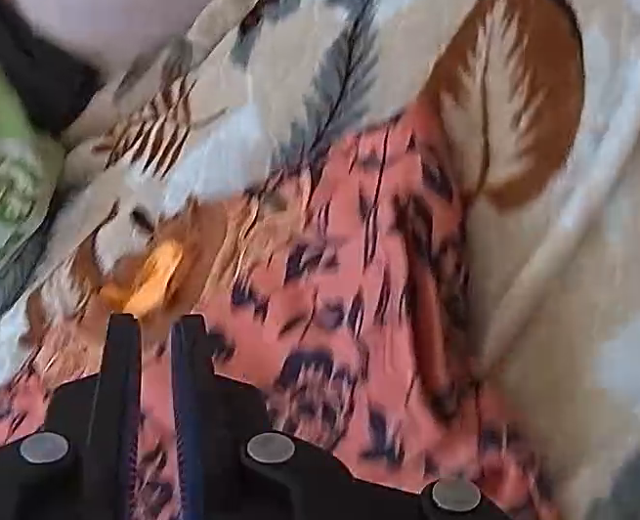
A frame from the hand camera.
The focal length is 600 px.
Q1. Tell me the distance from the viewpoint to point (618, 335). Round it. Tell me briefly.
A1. In this image, the depth of point (618, 335) is roughly 0.22 m.

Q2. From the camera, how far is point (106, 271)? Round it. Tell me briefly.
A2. Point (106, 271) sits 0.46 m from the camera.

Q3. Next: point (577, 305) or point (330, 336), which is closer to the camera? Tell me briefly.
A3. In the depth comparison of point (577, 305) and point (330, 336), the closer one is point (577, 305).

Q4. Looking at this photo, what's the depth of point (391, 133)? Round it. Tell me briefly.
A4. The range from the camera to point (391, 133) is 0.31 m.

